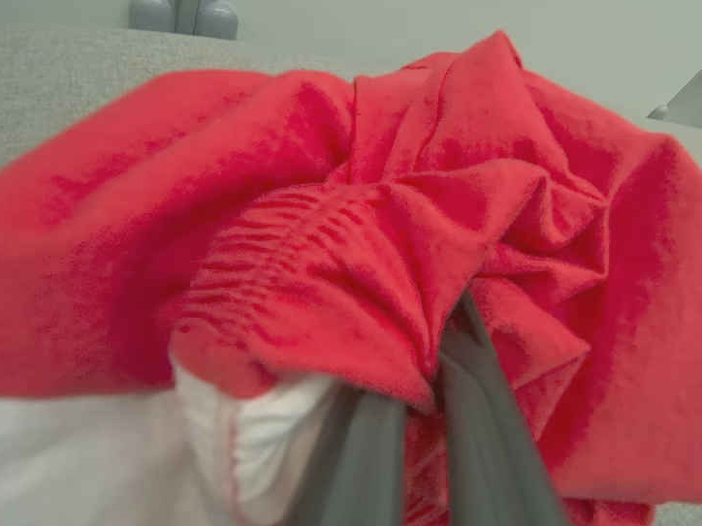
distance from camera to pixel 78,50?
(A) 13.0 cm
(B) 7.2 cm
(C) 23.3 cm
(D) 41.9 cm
C

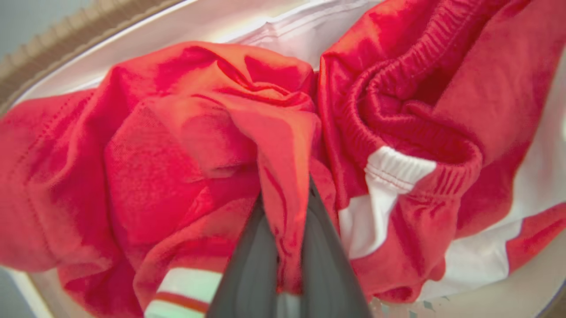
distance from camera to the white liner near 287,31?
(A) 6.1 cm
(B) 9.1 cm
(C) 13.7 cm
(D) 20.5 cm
C

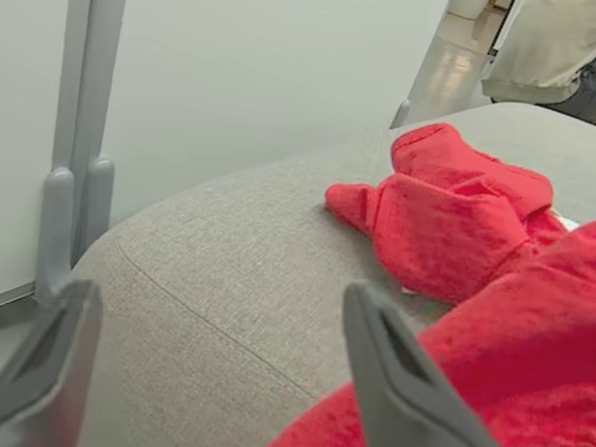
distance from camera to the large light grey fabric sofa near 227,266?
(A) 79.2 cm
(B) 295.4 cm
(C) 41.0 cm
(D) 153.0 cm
C

